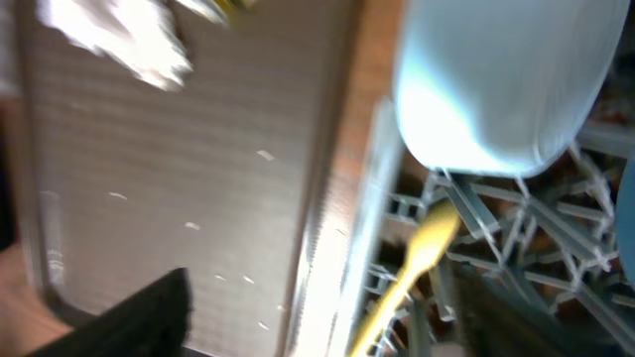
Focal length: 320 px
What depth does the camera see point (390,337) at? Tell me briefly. The z-distance from the camera to point (390,337) is 0.277m.
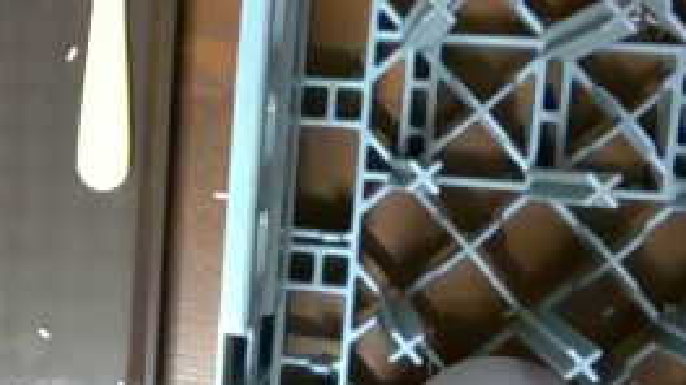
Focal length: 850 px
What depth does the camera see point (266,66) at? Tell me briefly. The z-distance from the camera to point (266,66) is 0.261m.
